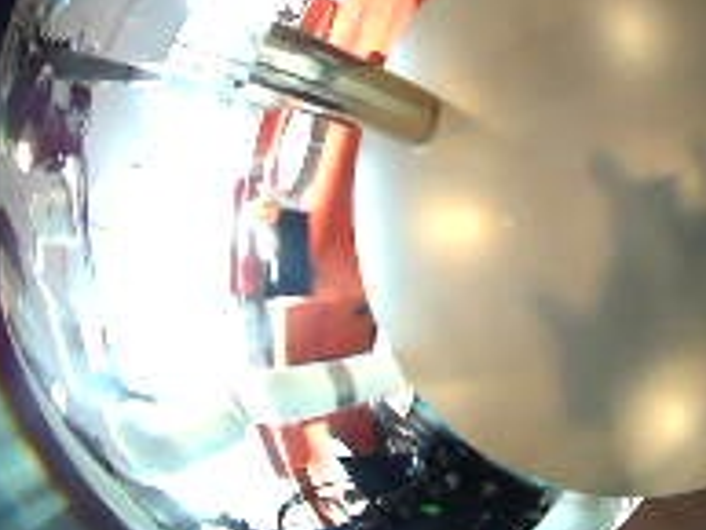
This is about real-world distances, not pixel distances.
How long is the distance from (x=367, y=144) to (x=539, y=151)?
1.364ft

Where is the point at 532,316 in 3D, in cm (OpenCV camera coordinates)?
(18.5, 6.8, 26.5)

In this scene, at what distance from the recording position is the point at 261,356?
16.751 ft

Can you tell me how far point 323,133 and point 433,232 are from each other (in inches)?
74.79

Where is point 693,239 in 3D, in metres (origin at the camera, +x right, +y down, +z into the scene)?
(0.261, 0.007, 0.108)

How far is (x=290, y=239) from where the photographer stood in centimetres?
125.7

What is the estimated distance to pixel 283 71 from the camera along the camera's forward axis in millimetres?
290

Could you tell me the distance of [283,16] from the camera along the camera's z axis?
4.046 m

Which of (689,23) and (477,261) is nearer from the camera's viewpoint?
(689,23)

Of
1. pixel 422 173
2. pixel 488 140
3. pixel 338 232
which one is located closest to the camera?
pixel 488 140

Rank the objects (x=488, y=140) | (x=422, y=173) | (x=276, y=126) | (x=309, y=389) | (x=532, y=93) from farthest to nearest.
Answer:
(x=276, y=126)
(x=309, y=389)
(x=422, y=173)
(x=488, y=140)
(x=532, y=93)

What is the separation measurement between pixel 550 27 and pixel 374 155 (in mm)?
413

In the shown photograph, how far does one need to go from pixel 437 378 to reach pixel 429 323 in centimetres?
8.6

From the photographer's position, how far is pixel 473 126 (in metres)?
0.315

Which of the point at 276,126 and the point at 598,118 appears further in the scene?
the point at 276,126

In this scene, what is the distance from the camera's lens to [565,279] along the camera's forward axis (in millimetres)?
225

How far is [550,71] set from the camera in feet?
0.650

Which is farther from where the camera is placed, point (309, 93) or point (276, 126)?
point (276, 126)

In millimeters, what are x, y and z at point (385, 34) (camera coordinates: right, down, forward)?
(67, -1236, 1194)

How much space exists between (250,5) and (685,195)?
20.227 ft

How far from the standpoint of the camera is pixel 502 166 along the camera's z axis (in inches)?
10.95

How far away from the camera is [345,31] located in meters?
1.770

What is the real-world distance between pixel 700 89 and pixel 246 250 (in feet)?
18.160
